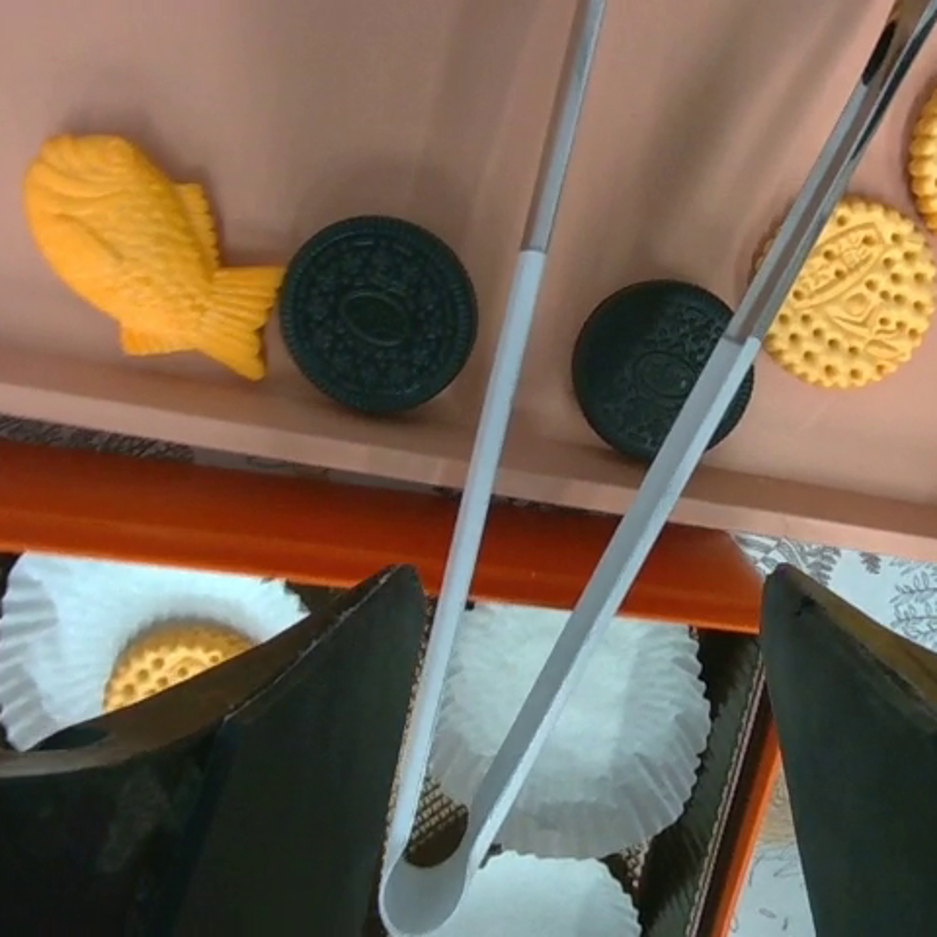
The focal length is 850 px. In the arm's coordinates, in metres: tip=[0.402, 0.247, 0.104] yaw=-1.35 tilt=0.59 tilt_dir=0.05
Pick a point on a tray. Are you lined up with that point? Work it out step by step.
Tray: pixel (338, 108)
Where the gripper would land: (560, 478)
Offset right in the picture ≈ -0.049 m
Offset up in the picture ≈ 0.087 m
Picture right, in the arm's axes = (cos(yaw), sin(yaw)) = (cos(-1.35), sin(-1.35)) = (0.219, -0.976)
Picture up, in the arm's axes = (-sin(yaw), cos(yaw)) = (0.976, 0.219)
Move = offset right × picture right + offset up × picture up = -0.049 × (0.219, -0.976) + 0.087 × (0.976, 0.219) = (0.074, 0.067) m
New position = tip + move = (0.402, 0.247) + (0.074, 0.067) = (0.476, 0.314) m
Length of the move = √(0.074² + 0.067²) = 0.100 m
Lined up (within 0.02 m)? 0.100 ≥ 0.02, so no
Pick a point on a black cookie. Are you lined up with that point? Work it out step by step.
Black cookie: pixel (379, 291)
Where the gripper would land: (560, 478)
Offset right in the picture ≈ -0.041 m
Offset up in the picture ≈ 0.046 m
Picture right, in the arm's axes = (cos(yaw), sin(yaw)) = (cos(-1.35), sin(-1.35)) = (0.219, -0.976)
Picture up, in the arm's axes = (-sin(yaw), cos(yaw)) = (0.976, 0.219)
Move = offset right × picture right + offset up × picture up = -0.041 × (0.219, -0.976) + 0.046 × (0.976, 0.219) = (0.036, 0.050) m
New position = tip + move = (0.402, 0.247) + (0.036, 0.050) = (0.438, 0.297) m
Length of the move = √(0.036² + 0.050²) = 0.062 m
Lined up (within 0.02 m)? 0.062 ≥ 0.02, so no
